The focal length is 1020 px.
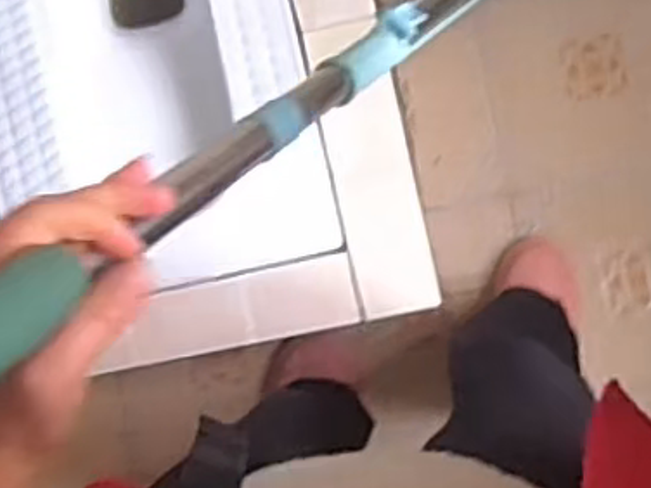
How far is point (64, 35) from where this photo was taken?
1.353m

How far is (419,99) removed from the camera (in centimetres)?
142.1

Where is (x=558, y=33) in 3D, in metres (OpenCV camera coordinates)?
(0.325, -0.294, 1.408)

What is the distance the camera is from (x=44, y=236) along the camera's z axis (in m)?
0.395

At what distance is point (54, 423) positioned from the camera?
382 mm

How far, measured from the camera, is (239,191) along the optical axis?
1.257 metres

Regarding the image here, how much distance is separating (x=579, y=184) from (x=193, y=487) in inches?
40.21

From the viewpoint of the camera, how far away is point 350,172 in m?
1.259

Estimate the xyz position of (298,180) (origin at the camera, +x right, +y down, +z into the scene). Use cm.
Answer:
(-3.3, -7.9, 125.8)

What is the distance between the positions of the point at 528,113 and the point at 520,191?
0.359 feet

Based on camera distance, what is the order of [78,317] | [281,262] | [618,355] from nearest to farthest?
[78,317] → [281,262] → [618,355]

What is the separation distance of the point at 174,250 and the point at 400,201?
0.286 m

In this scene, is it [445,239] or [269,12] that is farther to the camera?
[445,239]

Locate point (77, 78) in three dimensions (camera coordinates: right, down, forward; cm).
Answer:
(-33.4, -22.3, 136.0)

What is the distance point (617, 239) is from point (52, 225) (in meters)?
1.139

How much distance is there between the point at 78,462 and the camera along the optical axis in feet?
4.845

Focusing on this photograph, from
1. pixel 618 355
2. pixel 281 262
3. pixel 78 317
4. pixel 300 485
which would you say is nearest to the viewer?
pixel 78 317

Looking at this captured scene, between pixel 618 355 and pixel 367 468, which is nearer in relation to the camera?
pixel 367 468

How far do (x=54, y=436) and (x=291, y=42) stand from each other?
3.032 feet

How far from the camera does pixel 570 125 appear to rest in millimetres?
1419

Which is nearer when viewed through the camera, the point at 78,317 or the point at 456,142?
the point at 78,317

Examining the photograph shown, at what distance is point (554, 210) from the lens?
1.413 meters
